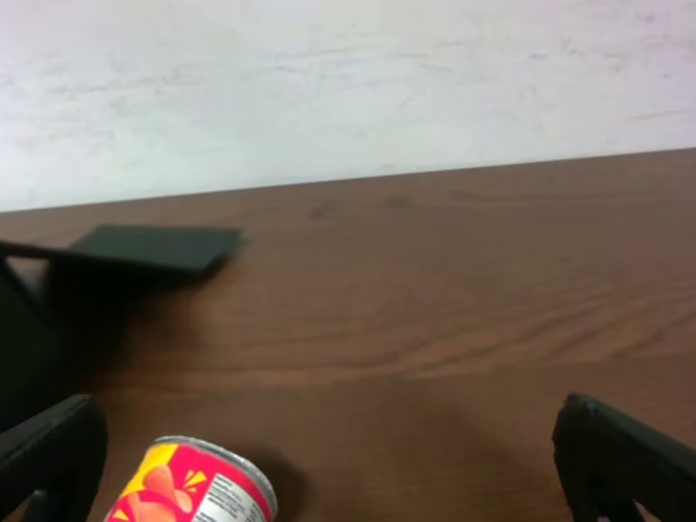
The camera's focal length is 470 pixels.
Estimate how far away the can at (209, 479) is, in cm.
20.0
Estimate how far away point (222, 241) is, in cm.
49.7
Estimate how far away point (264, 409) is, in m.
0.304
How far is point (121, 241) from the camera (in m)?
0.516
